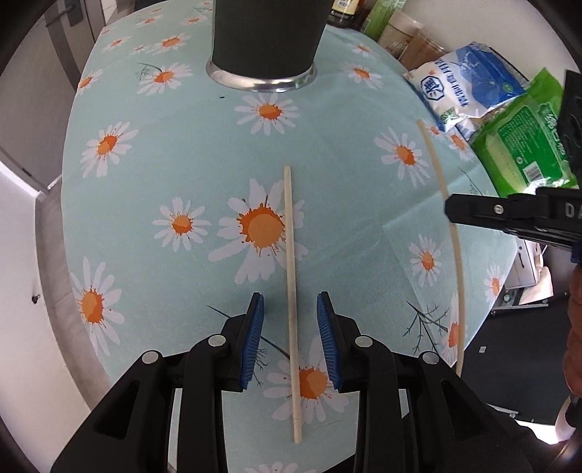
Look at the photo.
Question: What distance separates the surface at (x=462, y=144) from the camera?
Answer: The camera is 0.226 meters from the surface at (x=462, y=144).

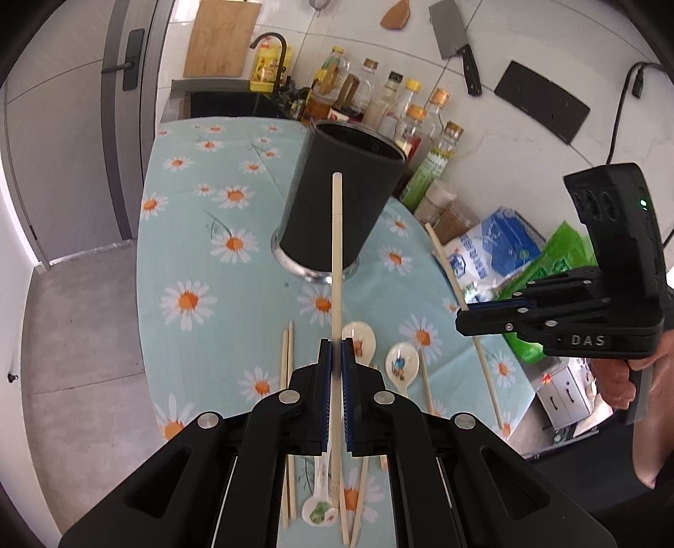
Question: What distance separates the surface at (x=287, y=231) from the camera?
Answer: The camera is 0.287 meters from the surface at (x=287, y=231).

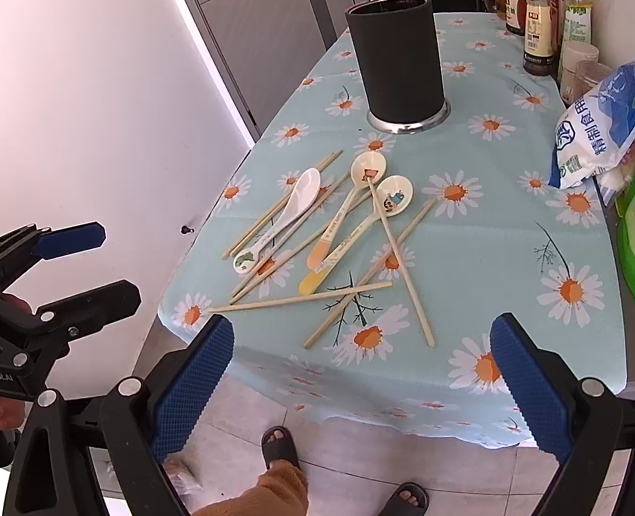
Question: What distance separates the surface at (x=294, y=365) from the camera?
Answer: The camera is 0.290 meters from the surface at (x=294, y=365).

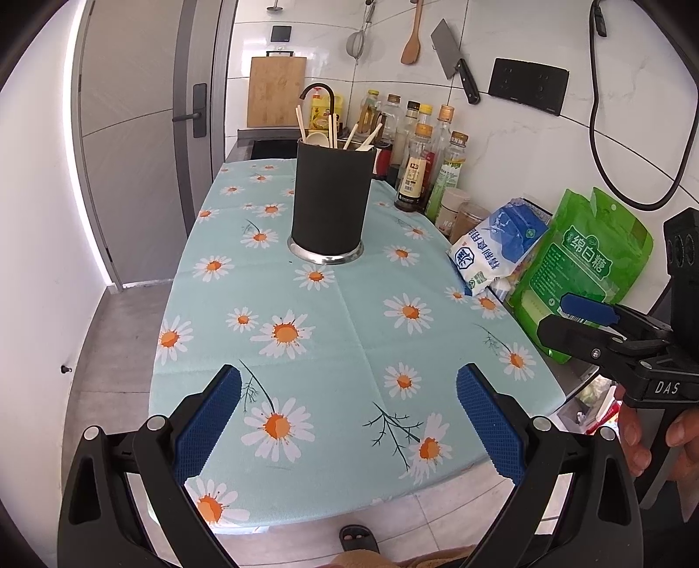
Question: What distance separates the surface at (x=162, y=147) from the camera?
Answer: The camera is 0.955 meters from the surface at (x=162, y=147).

